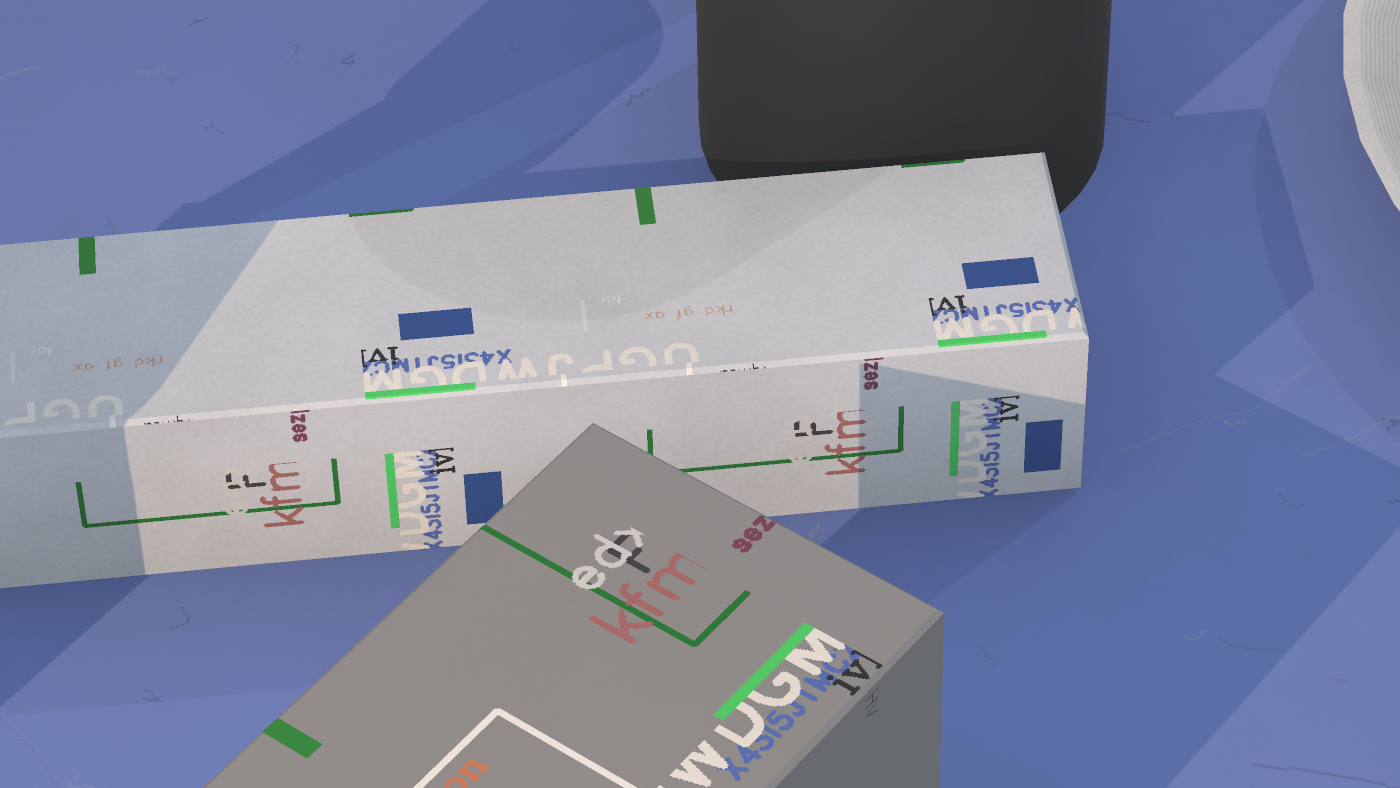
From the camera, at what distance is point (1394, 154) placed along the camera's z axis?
0.855 meters

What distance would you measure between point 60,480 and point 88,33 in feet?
0.459

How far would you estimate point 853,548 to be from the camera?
815 mm

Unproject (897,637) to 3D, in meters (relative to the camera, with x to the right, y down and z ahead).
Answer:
(0.028, 0.035, 0.706)

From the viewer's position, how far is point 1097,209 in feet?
2.860

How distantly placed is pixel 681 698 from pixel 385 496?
0.397ft

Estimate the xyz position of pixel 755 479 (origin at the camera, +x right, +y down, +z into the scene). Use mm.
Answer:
(9, 14, 813)

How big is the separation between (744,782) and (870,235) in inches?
5.99

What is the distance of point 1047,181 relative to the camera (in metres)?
0.823

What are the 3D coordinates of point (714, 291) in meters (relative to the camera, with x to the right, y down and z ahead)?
(0.002, -0.017, 0.806)

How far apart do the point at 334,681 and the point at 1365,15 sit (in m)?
0.270

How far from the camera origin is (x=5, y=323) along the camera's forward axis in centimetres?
80.4

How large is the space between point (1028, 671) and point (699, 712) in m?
0.112

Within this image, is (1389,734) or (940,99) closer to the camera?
(1389,734)

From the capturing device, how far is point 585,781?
0.688m

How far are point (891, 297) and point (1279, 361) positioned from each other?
0.079 meters

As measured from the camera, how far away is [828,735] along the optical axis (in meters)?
0.695

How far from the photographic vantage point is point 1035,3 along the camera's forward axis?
829 mm

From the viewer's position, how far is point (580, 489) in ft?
2.387
